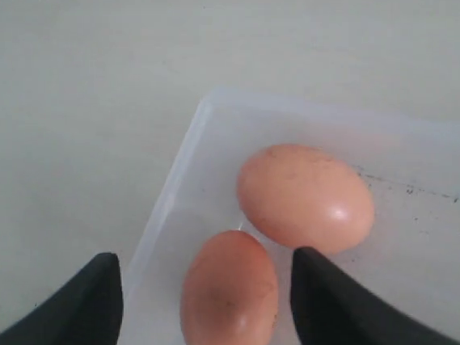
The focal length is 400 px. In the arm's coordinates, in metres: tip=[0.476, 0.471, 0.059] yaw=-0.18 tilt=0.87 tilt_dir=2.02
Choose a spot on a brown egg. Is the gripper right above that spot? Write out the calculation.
Brown egg: pixel (229, 309)
Going straight down, the gripper lands at: (259, 284)
Gap right in the picture ≈ -0.014 m
Gap up in the picture ≈ -0.009 m
Picture right, in the arm's axes = (cos(yaw), sin(yaw)) = (cos(-0.18), sin(-0.18)) = (0.984, -0.179)
Picture up, in the arm's axes = (-sin(yaw), cos(yaw)) = (0.179, 0.984)
Move = gap right × picture right + gap up × picture up = -0.014 × (0.984, -0.179) + (-0.009) × (0.179, 0.984) = (-0.015, -0.006) m
Goal = tip + move = (0.476, 0.471) + (-0.015, -0.006) = (0.461, 0.465) m
Distance to move = √((-0.015)² + (-0.006)²) = 0.016 m
Lined up (within 0.02 m)? 0.016 < 0.02, so yes
